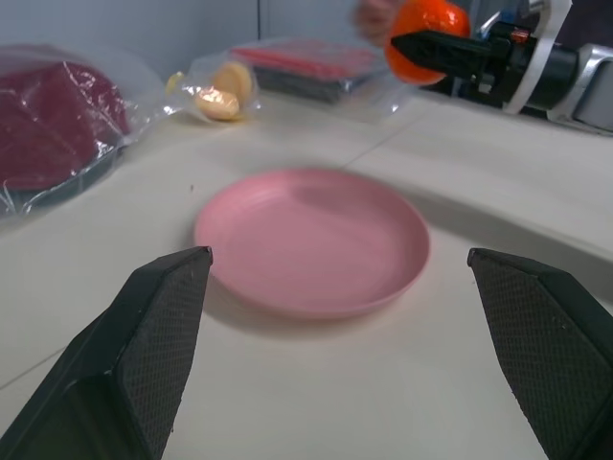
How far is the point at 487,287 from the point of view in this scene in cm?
9.4

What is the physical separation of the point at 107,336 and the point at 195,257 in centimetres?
3.4

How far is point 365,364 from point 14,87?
1.336 ft

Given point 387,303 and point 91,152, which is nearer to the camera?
point 387,303

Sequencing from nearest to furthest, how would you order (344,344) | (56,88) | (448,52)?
(344,344) < (448,52) < (56,88)

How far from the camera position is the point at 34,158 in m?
0.345

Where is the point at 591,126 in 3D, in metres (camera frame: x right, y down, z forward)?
(0.227, -0.084, 0.299)

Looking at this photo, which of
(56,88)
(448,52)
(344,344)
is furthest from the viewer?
(56,88)

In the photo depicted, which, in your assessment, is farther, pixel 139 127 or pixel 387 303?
pixel 139 127

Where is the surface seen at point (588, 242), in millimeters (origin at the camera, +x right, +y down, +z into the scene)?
(270, 11, 360)

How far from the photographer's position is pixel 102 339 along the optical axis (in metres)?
0.060

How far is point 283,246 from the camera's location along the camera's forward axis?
32.3 cm

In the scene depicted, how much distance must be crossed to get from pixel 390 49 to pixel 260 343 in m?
0.269

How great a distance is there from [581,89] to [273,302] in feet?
0.937

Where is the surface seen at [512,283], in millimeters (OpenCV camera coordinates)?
(45, 11, 82)

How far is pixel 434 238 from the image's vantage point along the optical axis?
35.3 centimetres

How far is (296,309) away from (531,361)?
0.591 ft

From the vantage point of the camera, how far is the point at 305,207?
1.208ft

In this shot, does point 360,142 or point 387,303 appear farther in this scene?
point 360,142

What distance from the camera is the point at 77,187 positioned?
37.5 centimetres

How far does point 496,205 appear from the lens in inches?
16.02

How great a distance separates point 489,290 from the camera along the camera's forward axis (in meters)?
0.092

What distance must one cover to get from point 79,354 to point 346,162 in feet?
1.426
